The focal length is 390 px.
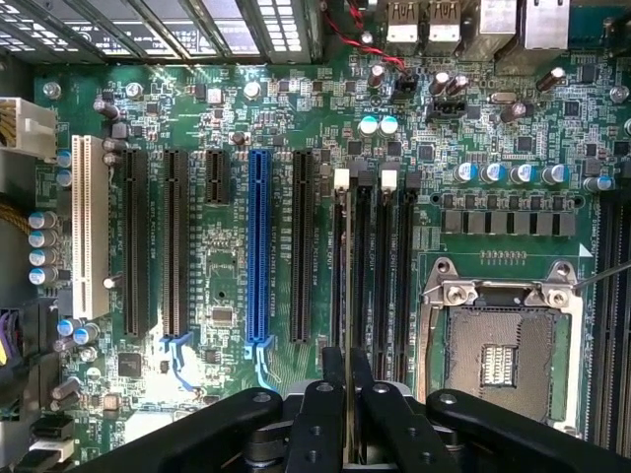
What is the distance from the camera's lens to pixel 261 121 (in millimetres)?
187

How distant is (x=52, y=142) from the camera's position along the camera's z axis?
188mm

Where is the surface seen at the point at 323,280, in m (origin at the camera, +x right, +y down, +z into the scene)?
(0.004, 0.019, 0.188)

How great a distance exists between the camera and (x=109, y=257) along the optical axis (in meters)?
0.192

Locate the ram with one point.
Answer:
[347, 275]

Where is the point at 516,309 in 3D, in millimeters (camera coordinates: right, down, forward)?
(95, 33, 182)

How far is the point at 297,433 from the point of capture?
8.3 centimetres

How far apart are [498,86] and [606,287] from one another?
0.345 ft

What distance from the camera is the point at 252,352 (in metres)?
0.179

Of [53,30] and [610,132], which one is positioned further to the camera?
[610,132]

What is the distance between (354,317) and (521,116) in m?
0.120

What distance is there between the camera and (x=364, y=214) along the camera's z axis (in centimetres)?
18.3

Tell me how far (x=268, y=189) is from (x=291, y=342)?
72mm

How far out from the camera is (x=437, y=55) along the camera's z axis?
0.179m

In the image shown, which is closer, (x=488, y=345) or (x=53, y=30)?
(x=53, y=30)

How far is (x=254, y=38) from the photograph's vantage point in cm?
16.0

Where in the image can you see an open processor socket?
(503, 346)

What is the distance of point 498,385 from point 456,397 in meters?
0.102
